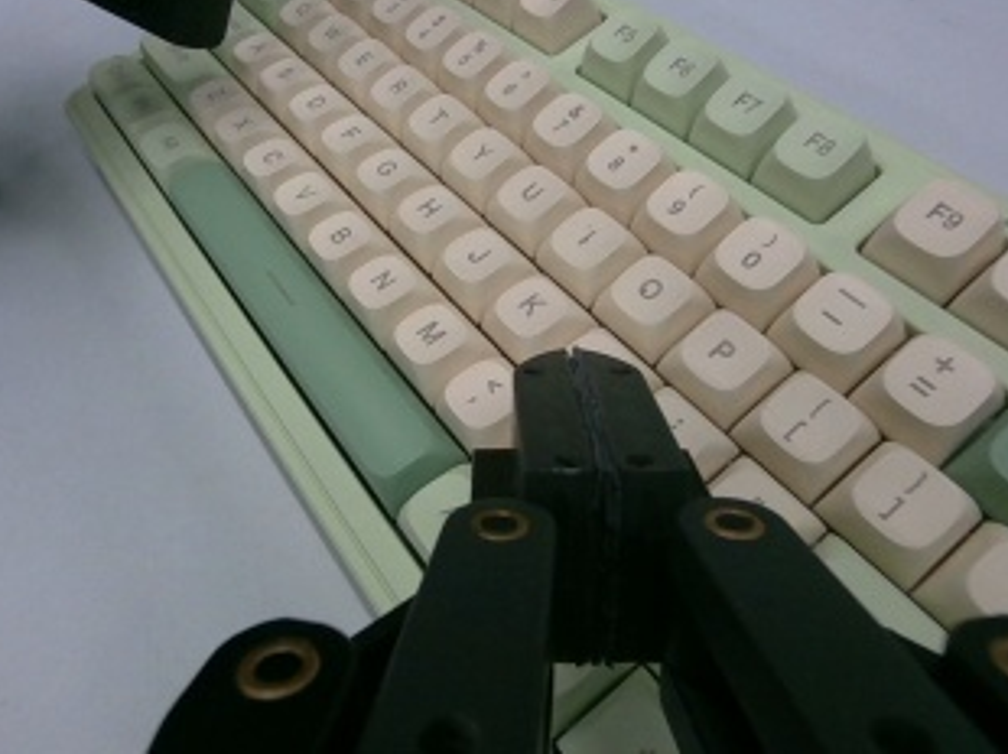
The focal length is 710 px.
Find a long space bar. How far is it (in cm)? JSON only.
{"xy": [401, 453], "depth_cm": 13.1}
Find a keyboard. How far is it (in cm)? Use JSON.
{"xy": [466, 177], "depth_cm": 16.4}
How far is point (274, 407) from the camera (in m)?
0.147
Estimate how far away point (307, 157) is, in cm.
18.3
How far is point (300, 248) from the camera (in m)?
0.169
